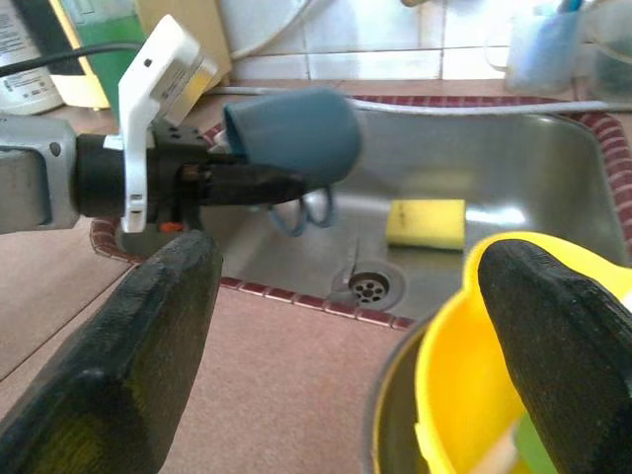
Pick the farther one: the spot at pixel (519, 224) or the spot at pixel (437, 436).
A) the spot at pixel (437, 436)
B) the spot at pixel (519, 224)
Answer:
B
How far does the camera sit from the spot at pixel (257, 333)?
A) 22 centimeters
B) 11 centimeters
Answer:
A
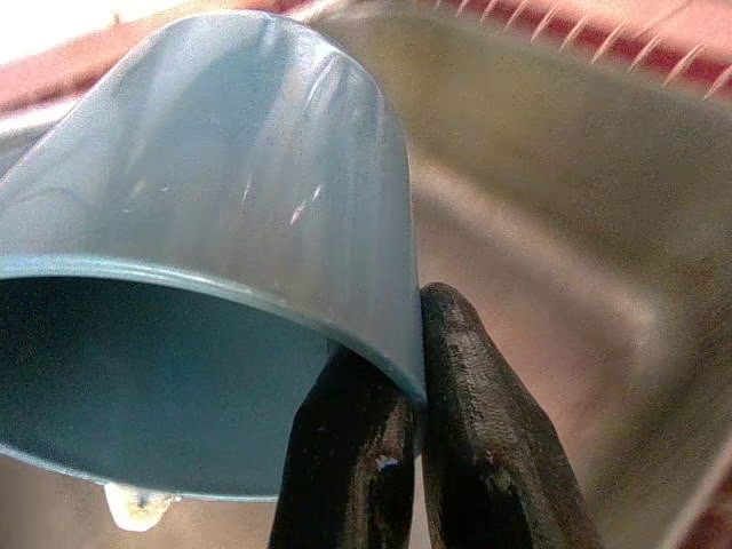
Pick the farther one: the spot at pixel (60, 85) or the spot at pixel (220, 154).
A) the spot at pixel (60, 85)
B) the spot at pixel (220, 154)
Answer:
A
How far does the camera sit from the spot at pixel (299, 137)?
A) 1 centimeter
B) 4 centimeters
C) 8 centimeters
D) 2 centimeters
Answer:
C
